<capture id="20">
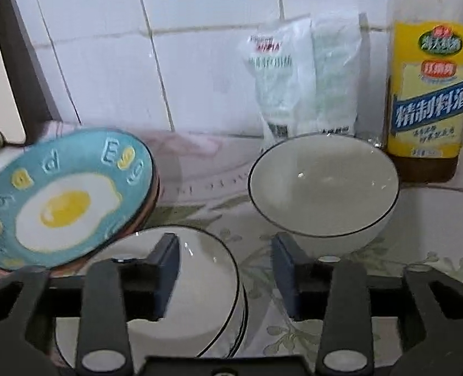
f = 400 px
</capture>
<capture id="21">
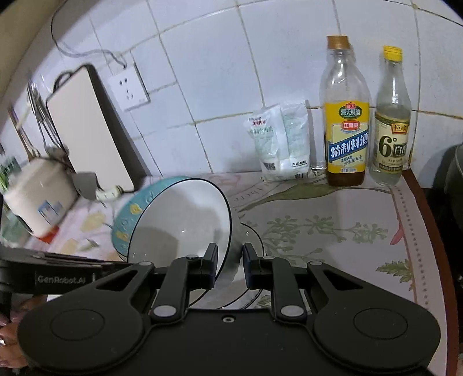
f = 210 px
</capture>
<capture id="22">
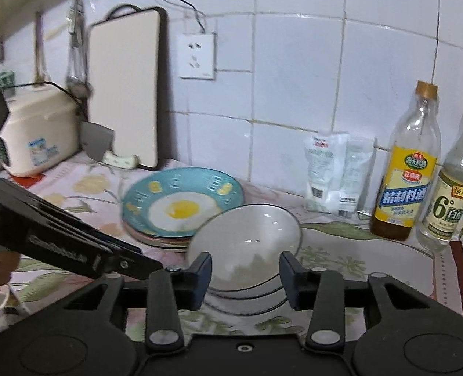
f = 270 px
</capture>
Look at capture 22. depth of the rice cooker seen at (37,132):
57.3 cm
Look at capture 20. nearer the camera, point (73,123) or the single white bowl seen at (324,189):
the single white bowl seen at (324,189)
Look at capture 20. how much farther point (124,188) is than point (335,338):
33.2 cm
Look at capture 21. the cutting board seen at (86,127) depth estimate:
45.7 cm
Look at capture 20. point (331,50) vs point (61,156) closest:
point (331,50)
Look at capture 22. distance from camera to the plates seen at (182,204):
46.4 cm
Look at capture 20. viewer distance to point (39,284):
8.6 cm
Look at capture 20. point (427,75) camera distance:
30.2 cm
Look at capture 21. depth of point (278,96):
34.4 cm
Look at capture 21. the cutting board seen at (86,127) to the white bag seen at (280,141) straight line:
48.3 cm
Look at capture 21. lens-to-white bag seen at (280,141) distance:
36.4 cm
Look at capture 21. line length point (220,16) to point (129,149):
39.7 cm
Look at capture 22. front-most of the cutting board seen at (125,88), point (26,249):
point (26,249)
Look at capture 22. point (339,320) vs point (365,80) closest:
point (339,320)
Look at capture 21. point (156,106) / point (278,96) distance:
25.6 cm
